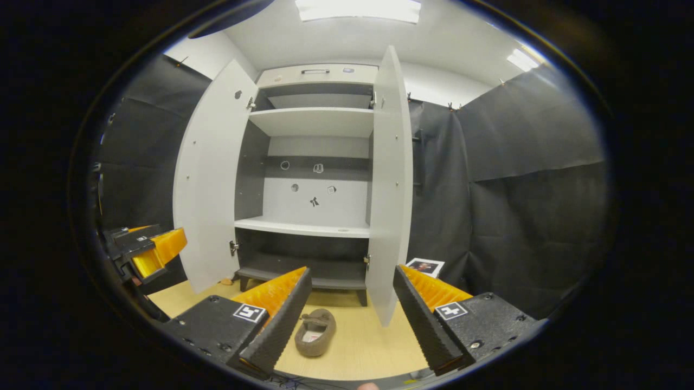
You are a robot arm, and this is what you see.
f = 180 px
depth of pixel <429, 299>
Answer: Depth: 87 millimetres.
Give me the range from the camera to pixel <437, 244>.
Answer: Somewhere near 1068 millimetres.
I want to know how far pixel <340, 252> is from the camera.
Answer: Estimated at 746 millimetres.
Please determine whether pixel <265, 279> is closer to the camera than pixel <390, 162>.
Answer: No.
